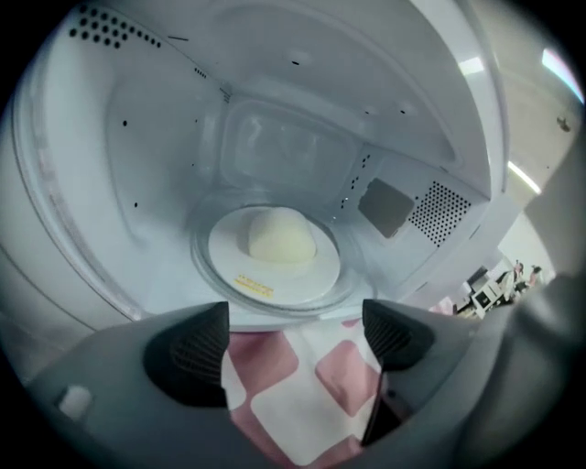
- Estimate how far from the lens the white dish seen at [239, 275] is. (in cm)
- 11.8 centimetres.
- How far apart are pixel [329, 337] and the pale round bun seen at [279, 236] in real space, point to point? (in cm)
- 13.8 centimetres.
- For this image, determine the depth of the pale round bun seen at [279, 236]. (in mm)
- 134 millimetres.
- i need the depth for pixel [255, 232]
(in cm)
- 13.7 centimetres.
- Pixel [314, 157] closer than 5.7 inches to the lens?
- Nope.
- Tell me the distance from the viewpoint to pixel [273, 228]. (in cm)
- 13.5 centimetres.
